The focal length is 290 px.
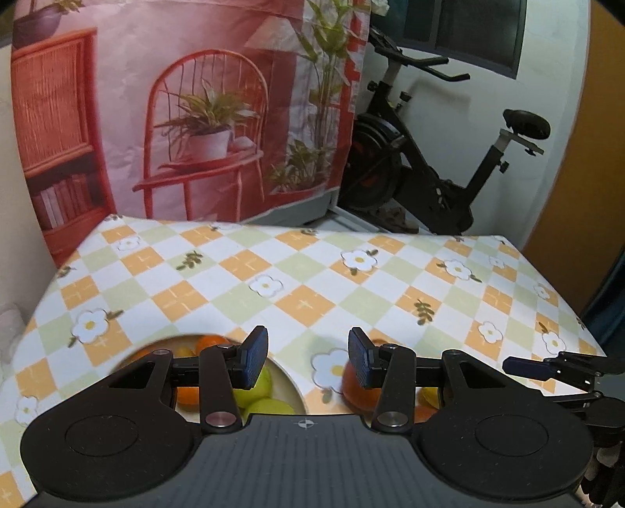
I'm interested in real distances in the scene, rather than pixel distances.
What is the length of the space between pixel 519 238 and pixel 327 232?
1266mm

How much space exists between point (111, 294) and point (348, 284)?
0.326 metres

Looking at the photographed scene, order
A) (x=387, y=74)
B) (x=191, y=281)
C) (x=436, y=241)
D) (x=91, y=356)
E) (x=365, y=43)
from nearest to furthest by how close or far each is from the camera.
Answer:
(x=91, y=356) < (x=191, y=281) < (x=436, y=241) < (x=365, y=43) < (x=387, y=74)

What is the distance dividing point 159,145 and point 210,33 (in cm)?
33.7

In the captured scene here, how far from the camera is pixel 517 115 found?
0.730m

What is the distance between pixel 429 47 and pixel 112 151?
160.2 centimetres

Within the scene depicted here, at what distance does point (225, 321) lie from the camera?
1.065 ft

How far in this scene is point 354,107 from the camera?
1.157 m

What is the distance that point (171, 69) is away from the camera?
55.0 centimetres

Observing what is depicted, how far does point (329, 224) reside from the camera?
4.650ft

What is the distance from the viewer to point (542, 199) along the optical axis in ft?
3.423

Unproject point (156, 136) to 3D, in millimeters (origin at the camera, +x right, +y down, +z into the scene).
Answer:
(-388, -331, 631)

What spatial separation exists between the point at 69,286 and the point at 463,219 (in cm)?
135.4

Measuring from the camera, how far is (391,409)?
0.064 meters

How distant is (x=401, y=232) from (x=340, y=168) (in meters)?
0.457

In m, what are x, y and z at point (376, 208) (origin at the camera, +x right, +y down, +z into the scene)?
(0.354, -0.285, 1.436)

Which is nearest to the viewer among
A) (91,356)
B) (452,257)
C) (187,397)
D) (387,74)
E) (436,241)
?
(187,397)

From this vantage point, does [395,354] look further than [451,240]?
No

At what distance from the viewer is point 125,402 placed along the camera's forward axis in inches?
2.29

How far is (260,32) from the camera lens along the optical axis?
65.5 centimetres

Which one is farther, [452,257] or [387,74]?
[387,74]

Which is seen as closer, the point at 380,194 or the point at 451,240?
the point at 451,240

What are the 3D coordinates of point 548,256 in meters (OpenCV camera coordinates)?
(0.763, -0.025, 0.688)
